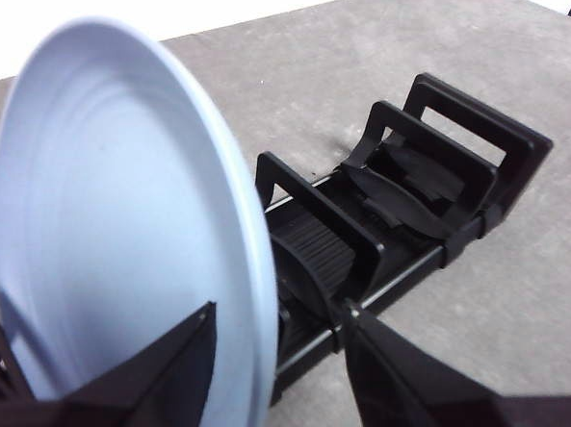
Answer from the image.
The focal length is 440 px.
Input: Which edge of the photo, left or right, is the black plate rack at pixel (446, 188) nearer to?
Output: right
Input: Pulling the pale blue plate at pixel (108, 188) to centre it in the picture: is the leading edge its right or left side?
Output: right
